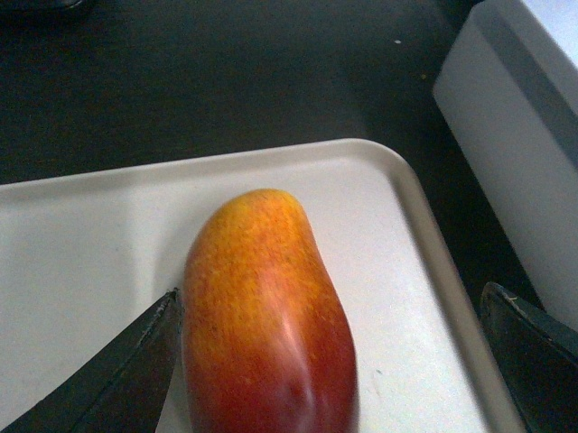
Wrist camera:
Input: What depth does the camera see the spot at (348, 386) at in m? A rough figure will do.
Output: 0.12
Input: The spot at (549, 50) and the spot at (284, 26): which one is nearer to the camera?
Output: spot at (549, 50)
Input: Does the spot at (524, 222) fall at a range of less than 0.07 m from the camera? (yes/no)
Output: no
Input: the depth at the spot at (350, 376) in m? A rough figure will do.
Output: 0.12
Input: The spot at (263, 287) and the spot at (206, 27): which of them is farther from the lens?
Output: spot at (206, 27)
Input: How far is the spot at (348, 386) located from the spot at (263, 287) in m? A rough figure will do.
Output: 0.04
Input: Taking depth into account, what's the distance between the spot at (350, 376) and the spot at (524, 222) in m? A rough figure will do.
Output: 0.11
